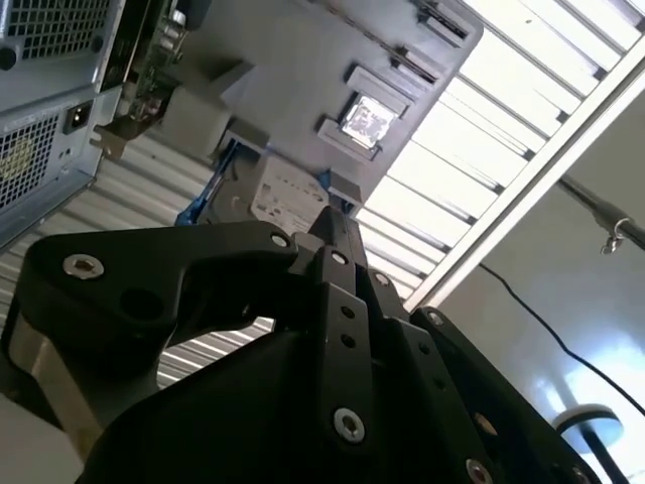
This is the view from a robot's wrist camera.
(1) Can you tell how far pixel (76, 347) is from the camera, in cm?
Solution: 6.7
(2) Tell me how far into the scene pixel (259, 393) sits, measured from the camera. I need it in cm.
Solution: 7.0
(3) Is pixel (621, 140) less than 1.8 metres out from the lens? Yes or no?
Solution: Yes.
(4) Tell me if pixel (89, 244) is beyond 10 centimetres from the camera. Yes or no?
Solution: No.
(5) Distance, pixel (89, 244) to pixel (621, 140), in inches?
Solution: 47.9
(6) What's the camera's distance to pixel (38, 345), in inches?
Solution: 2.7
